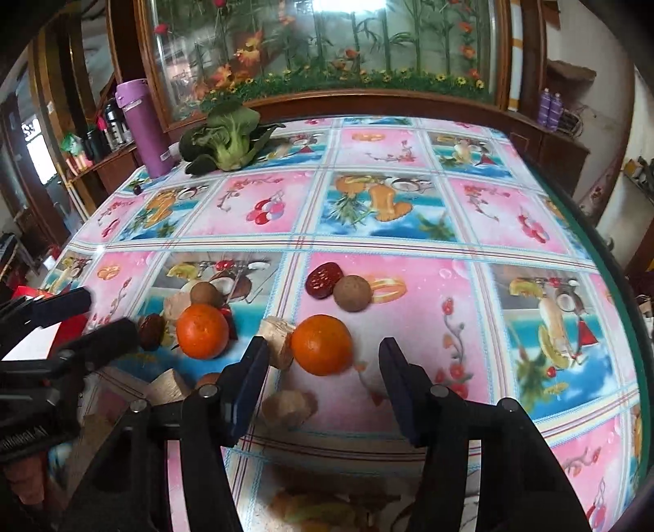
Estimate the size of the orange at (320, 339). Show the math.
Physical size ≈ 3.1 cm
Opposite edges: (317, 314), (326, 375)
Apparent size = √((326 - 317)² + (375 - 314)²) = 62 px
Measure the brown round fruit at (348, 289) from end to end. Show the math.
Physical size ≈ 2.3 cm
Opposite edges: (339, 280), (366, 307)
Apparent size = √((366 - 339)² + (307 - 280)²) = 38 px
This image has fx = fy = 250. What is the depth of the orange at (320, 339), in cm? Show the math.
Distance from the camera = focal length · physical size / apparent size = 250 · 3.1 / 62 = 12.5 cm
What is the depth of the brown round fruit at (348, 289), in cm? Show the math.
Distance from the camera = focal length · physical size / apparent size = 250 · 2.3 / 38 = 15.1 cm
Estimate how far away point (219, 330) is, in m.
0.135
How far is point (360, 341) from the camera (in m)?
0.145
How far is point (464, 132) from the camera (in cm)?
34.3
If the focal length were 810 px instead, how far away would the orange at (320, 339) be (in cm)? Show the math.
Distance from the camera = focal length · physical size / apparent size = 810 · 3.1 / 62 = 40.5 cm
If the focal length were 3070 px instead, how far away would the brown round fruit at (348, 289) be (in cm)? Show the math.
Distance from the camera = focal length · physical size / apparent size = 3070 · 2.3 / 38 = 185.8 cm
